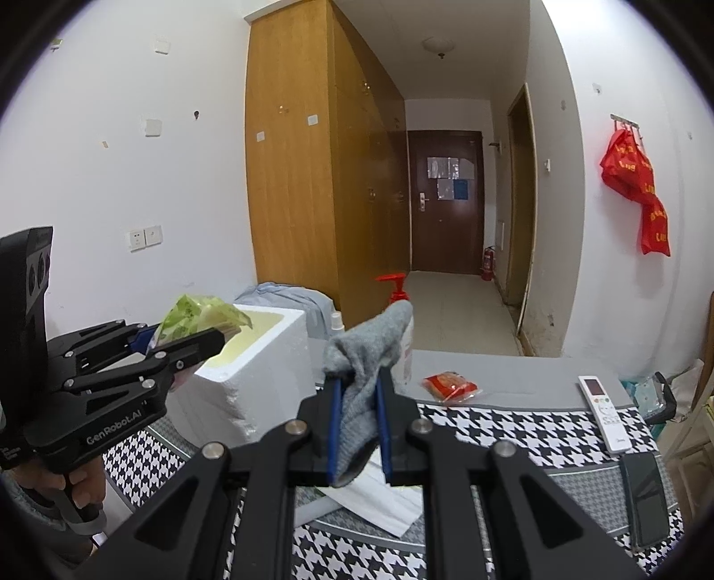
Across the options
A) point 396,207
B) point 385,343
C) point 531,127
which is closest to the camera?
point 385,343

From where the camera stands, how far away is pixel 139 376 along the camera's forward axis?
101 millimetres

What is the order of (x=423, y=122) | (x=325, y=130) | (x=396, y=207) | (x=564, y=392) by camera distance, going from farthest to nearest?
(x=423, y=122) > (x=396, y=207) > (x=325, y=130) > (x=564, y=392)

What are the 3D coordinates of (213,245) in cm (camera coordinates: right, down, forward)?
(-75.6, -30.7, 127.6)

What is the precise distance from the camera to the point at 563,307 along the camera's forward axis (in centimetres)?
109.6

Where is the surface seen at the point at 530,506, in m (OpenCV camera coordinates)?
(0.045, 0.053, 0.045)

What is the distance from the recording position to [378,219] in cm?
210.6

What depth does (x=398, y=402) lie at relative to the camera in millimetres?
89

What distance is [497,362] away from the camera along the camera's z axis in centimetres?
45.9

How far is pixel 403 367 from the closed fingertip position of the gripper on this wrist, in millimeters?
258

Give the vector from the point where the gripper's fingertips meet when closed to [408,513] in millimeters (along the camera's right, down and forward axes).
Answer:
(51, 175, 84)

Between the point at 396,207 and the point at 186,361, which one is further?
the point at 396,207

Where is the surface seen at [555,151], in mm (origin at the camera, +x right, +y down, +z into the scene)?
(1101, -843, 1043)

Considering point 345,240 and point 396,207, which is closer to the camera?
point 345,240

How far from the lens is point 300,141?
1246 millimetres

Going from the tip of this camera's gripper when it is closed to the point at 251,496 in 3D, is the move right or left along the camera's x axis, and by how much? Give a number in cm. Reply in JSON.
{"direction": "left", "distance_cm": 2.6}

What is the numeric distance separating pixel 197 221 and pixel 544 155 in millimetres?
2026

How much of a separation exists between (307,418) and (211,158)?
1521 mm

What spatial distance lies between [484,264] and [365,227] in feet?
7.002

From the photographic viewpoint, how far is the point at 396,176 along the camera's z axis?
8.706 ft

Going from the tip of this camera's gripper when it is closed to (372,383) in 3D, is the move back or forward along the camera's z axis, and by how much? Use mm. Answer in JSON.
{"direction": "back", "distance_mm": 24}

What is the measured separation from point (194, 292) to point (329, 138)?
1.026 metres

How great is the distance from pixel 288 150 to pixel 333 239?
571 mm

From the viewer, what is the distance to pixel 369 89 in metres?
1.643

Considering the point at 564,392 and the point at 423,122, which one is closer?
the point at 564,392

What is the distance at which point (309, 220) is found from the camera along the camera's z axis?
55.16 inches

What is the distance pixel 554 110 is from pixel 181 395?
6.001 ft
